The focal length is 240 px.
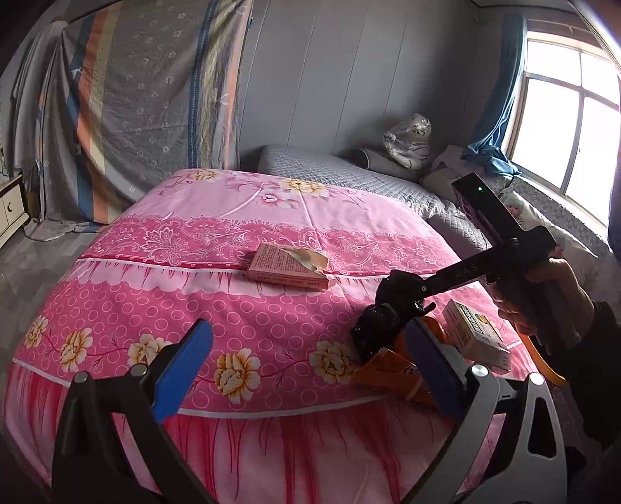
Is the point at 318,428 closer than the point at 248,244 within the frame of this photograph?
Yes

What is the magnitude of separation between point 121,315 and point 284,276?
0.639 feet

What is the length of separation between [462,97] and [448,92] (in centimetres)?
24.3

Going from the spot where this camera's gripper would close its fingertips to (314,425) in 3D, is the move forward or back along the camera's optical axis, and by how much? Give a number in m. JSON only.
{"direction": "forward", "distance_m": 0.019}

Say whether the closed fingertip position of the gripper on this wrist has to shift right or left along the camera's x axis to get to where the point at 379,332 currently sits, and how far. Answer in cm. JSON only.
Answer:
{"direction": "right", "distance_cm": 6.5}

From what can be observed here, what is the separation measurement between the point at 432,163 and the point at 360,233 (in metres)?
1.969

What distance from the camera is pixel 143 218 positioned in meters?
0.333

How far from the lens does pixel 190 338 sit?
0.091m

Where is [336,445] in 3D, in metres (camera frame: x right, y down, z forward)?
(0.019, 0.146, 0.135)

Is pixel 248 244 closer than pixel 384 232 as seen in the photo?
Yes

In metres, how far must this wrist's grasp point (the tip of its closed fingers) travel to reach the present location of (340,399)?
0.104

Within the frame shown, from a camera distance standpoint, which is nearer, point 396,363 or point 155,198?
point 396,363

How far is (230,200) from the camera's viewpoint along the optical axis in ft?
1.494

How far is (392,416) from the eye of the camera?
0.528 ft

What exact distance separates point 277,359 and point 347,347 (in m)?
0.072

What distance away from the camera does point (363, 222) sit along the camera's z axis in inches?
19.57

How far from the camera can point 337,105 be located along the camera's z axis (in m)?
1.711

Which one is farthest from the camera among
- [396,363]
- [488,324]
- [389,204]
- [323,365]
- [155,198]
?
[389,204]

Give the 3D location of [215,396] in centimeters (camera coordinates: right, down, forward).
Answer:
(-7.6, 11.5, 15.4)

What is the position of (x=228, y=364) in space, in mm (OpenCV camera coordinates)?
(-71, 98, 182)

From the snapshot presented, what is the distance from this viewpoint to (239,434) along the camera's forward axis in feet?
0.430

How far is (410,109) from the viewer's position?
5.955 ft

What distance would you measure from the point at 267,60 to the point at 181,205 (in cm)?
169.7

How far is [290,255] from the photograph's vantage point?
30.3 centimetres

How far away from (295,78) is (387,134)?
870 millimetres

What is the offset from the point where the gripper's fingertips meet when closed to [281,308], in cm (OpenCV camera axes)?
(-3.1, 2.7, 12.2)

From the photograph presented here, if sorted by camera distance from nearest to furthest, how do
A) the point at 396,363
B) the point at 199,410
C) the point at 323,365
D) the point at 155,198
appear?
the point at 199,410 < the point at 396,363 < the point at 323,365 < the point at 155,198
